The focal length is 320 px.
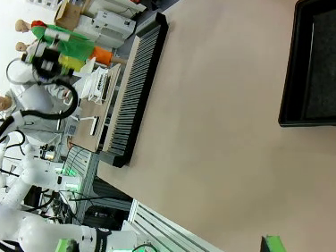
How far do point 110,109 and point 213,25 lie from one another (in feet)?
4.306

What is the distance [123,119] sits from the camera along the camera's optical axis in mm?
1016

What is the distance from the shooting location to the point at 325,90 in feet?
1.179

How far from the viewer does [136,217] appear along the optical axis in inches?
44.15

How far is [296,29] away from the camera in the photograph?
408 millimetres

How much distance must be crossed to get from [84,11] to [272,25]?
17.859 ft

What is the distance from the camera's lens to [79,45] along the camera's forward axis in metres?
4.240

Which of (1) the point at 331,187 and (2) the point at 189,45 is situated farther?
(2) the point at 189,45

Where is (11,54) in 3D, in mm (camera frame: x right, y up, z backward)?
(-2650, 1270, -4955)

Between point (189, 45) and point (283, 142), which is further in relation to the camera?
point (189, 45)

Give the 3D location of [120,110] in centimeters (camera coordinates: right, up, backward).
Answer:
(-15.6, 5.3, -106.9)

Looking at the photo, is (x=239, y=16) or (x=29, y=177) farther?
(x=29, y=177)

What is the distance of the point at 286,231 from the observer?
1.196 ft

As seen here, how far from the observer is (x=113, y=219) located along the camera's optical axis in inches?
99.01

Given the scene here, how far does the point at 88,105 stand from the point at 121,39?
352.7 centimetres

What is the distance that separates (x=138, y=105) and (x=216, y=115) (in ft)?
1.261

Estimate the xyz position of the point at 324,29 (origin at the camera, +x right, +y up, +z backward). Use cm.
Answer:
(20.9, 13.3, -38.7)

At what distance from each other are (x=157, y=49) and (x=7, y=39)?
494.7 cm

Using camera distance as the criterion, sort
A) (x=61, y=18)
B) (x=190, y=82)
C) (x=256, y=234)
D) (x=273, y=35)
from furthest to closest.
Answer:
(x=61, y=18), (x=190, y=82), (x=273, y=35), (x=256, y=234)

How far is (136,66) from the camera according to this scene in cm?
107.5

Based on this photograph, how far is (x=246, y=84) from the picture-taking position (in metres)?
0.532

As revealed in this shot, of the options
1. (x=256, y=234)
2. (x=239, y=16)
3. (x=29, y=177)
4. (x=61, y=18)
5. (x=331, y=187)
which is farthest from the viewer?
(x=61, y=18)

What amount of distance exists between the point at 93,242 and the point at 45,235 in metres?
0.161
